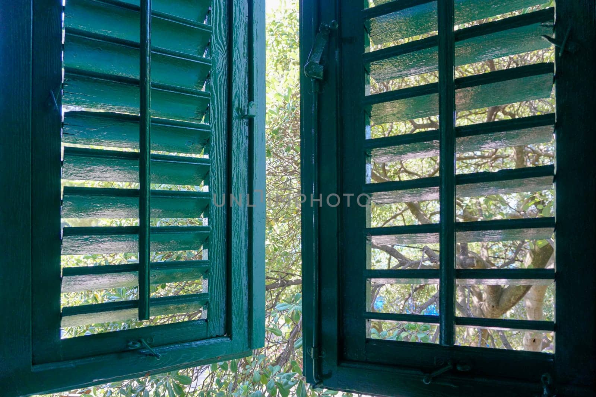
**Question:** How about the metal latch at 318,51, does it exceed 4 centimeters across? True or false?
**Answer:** false

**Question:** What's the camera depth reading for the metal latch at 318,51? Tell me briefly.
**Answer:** Looks like 119.3 centimeters.

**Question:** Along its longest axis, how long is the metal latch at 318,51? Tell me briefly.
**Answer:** About 10.9 centimeters, I think.

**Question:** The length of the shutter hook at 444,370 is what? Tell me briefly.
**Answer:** Looks like 7.5 centimeters.

